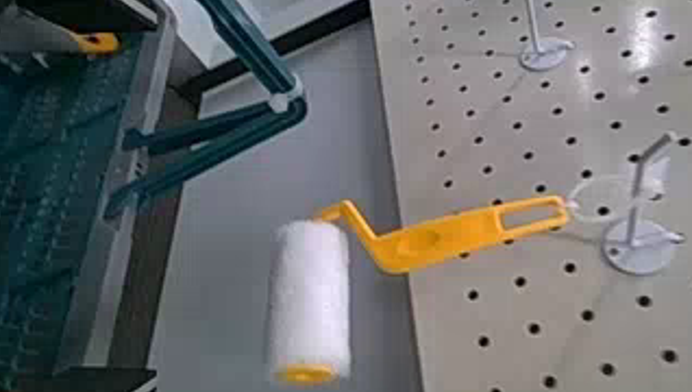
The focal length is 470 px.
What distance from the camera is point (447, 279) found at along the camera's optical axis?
0.293m

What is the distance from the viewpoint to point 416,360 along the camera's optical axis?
303 millimetres

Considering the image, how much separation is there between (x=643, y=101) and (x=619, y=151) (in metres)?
0.042

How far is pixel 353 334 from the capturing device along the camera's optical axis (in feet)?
1.106

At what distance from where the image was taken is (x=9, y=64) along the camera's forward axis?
15.36 inches

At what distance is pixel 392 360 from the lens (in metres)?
0.312

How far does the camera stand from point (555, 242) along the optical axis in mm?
271

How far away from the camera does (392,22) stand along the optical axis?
47.4 centimetres

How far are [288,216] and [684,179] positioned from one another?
1.008 feet

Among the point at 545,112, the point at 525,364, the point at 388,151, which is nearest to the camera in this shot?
the point at 525,364

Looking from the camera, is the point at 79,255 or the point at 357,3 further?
the point at 357,3

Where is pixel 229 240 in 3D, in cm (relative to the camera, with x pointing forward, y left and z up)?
(45.9, 11.0, -4.3)

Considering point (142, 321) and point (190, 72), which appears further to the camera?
point (190, 72)

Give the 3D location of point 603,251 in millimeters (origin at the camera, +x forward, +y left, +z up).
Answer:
(254, -146, -31)

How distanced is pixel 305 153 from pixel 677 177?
0.317 metres

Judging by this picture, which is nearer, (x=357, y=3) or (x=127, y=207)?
(x=127, y=207)

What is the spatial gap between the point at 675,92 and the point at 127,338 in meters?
0.459

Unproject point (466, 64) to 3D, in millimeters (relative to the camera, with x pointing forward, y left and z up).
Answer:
(389, -102, 111)

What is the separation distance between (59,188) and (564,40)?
1.197ft

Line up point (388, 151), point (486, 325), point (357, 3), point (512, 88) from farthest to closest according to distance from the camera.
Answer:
point (357, 3), point (388, 151), point (512, 88), point (486, 325)

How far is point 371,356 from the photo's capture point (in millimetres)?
322

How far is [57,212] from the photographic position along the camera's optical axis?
0.946ft

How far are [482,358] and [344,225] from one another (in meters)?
0.169
